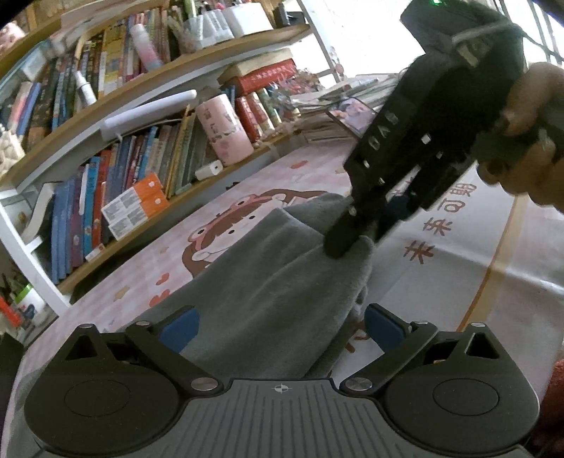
The distance from the camera to the bookshelf @ (141, 148) is 51.5 cm.
The distance from the camera to the pink cartoon mat @ (219, 233) is 38.3 cm.
The distance from the camera to the spot at (348, 109) is 45.0 cm.
